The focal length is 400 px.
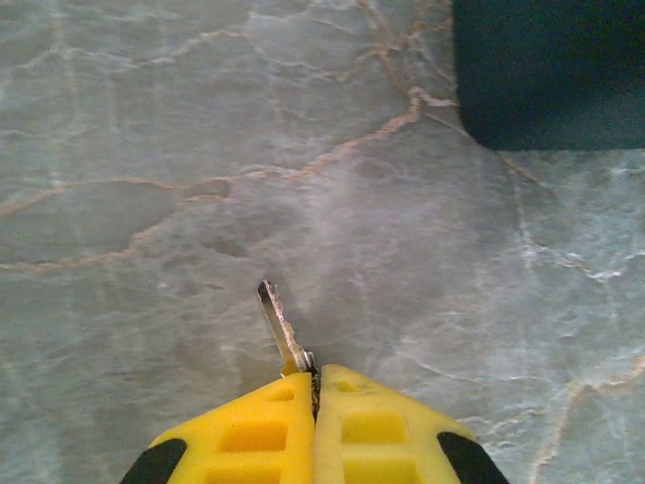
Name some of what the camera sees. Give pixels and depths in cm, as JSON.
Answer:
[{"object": "desk", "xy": [151, 120], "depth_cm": 9.1}, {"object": "key", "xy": [279, 328], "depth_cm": 9.5}]

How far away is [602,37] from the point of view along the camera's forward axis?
6.6cm

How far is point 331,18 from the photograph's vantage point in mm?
100

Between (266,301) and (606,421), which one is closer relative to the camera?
(266,301)

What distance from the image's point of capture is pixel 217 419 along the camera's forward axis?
0.226 ft

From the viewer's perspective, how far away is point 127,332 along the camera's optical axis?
3.50 inches

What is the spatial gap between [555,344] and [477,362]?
0.084 ft

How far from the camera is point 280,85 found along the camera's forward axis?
9.7cm

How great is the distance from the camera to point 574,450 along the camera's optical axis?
113mm

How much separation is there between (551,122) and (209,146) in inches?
3.00

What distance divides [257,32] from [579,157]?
0.318 feet

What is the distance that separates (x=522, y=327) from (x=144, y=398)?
0.099 meters

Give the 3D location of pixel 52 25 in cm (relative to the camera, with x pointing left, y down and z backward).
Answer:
(5.8, -4.8, -8.7)

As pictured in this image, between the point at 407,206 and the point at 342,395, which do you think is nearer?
the point at 342,395

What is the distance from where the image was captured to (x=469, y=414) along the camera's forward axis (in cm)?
10.6

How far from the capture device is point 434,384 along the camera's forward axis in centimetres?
10.4

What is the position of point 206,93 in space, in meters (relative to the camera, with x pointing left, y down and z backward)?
(0.026, -0.035, -0.093)
